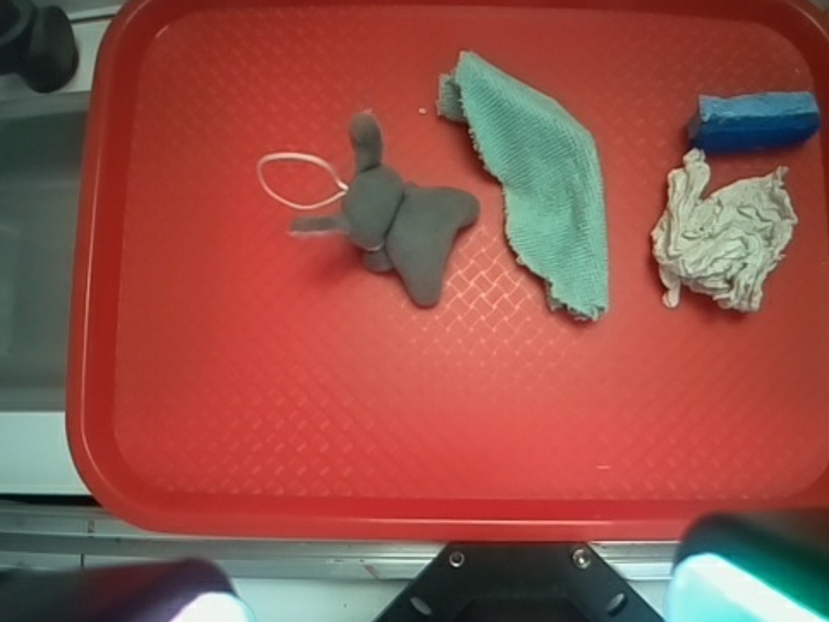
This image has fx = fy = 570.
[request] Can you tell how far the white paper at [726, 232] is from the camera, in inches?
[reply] 11.2 in
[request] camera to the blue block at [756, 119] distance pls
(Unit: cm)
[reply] 27.7 cm
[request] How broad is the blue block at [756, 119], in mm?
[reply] 27 mm
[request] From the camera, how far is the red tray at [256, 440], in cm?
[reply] 29.4 cm
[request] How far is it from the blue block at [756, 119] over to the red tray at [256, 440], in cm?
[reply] 30.5 cm
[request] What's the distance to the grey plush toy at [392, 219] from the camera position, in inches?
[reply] 10.5 in
